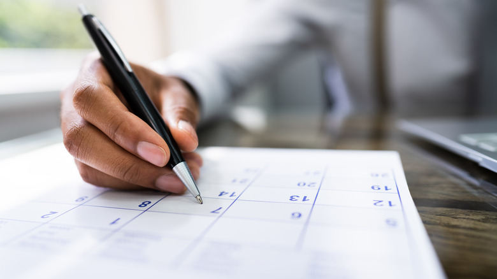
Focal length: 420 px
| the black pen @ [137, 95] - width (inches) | 0.4 |
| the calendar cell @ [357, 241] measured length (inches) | 1.6 |
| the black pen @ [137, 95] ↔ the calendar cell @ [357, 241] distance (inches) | 5.5 |
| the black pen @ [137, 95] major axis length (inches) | 5.2 |
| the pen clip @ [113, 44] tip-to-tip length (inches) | 1.6 |
